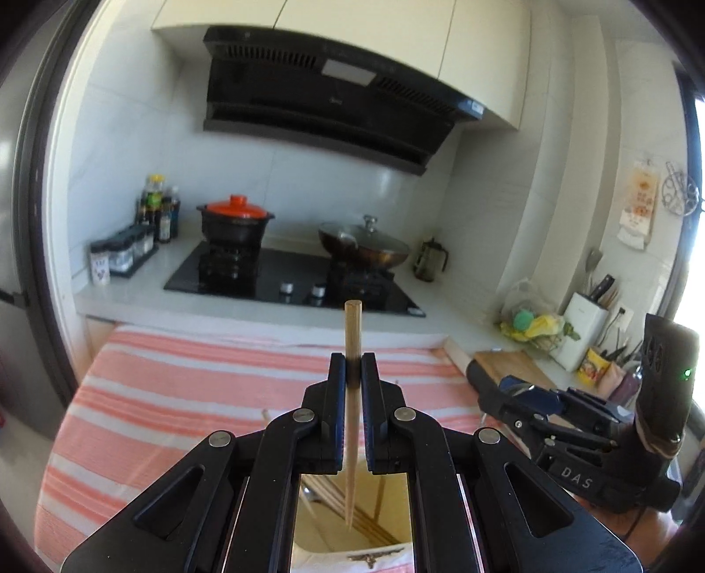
How far apart are the spot at pixel column 236, row 171 and the spot at pixel column 137, row 213 in real space, point to point? Use mm. Number only.
Answer:
417
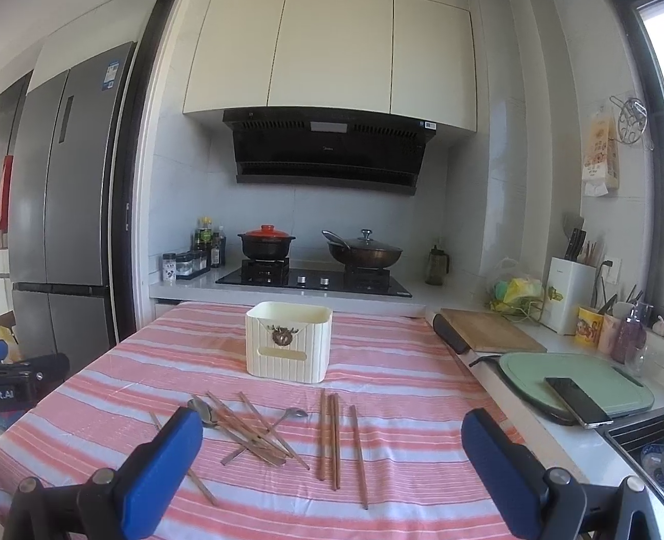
How far apart are the spot at pixel column 398, row 345 and the spot at pixel column 432, row 344 in real space, point to point? Use mm. Number only.
Answer:
107
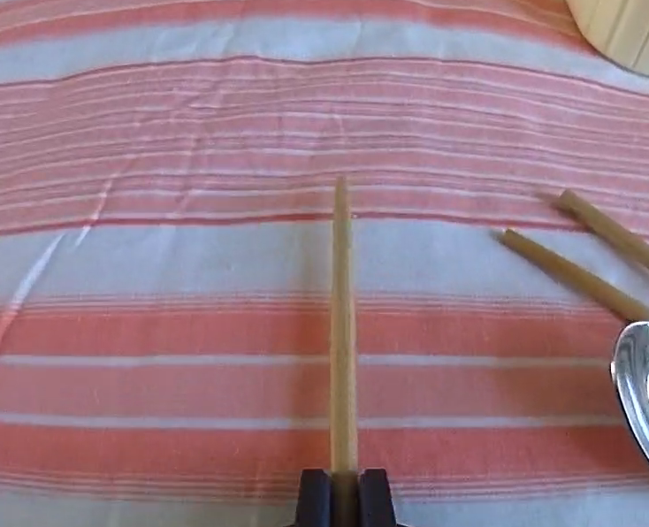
How far apart are the spot at pixel column 562, row 136 and the spot at pixel column 322, row 461 in real space, point to point? Use mm. Number only.
Answer:
145
